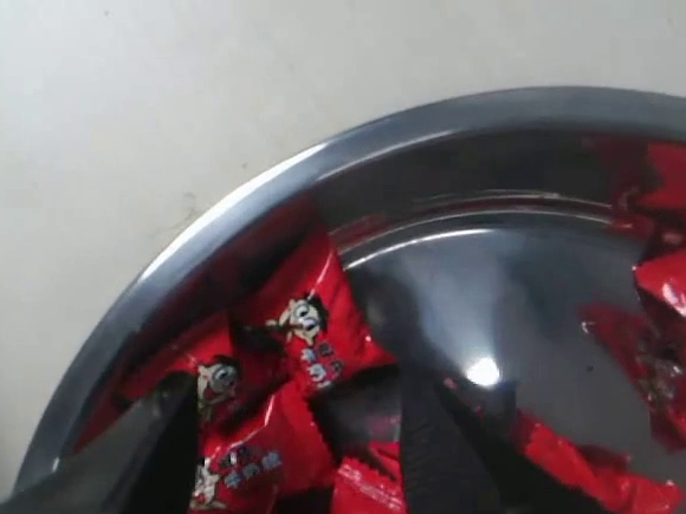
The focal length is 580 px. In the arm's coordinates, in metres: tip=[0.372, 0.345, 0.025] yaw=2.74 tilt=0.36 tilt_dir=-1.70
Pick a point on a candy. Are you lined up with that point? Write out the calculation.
Candy: pixel (305, 307)
Going straight down, the gripper lands at: (311, 387)
Gap right in the image ≈ -0.002 m
Gap up in the image ≈ 0.019 m
Image right, in the arm's axes = (cos(yaw), sin(yaw)) = (cos(2.74), sin(2.74)) = (-0.920, 0.391)
Image up, in the arm's axes = (-sin(yaw), cos(yaw)) = (-0.391, -0.920)
Move = gap right × image right + gap up × image up = -0.002 × (-0.920, 0.391) + 0.019 × (-0.391, -0.920) = (-0.006, -0.018) m
Target = tip + move = (0.372, 0.345) + (-0.006, -0.018) = (0.366, 0.327) m
Length of the move = √((-0.006)² + (-0.018)²) = 0.019 m
Lined up (within 0.02 m)? 0.019 < 0.02, so yes
